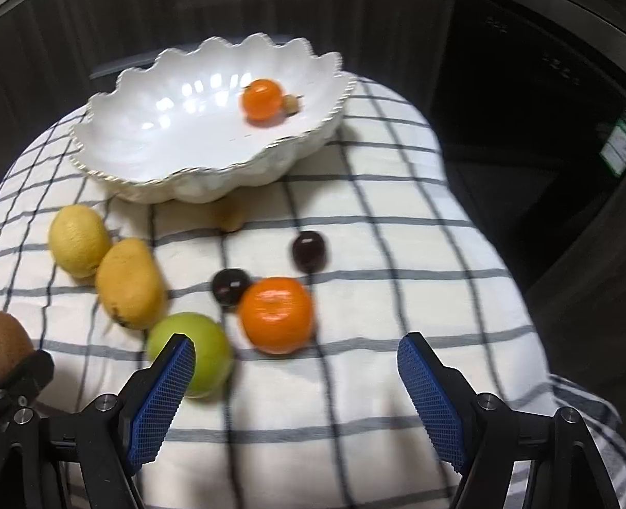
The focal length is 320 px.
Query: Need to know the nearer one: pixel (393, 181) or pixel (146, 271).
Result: pixel (146, 271)
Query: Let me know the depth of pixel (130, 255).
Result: 195 mm
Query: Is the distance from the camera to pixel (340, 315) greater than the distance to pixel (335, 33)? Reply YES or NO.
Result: NO
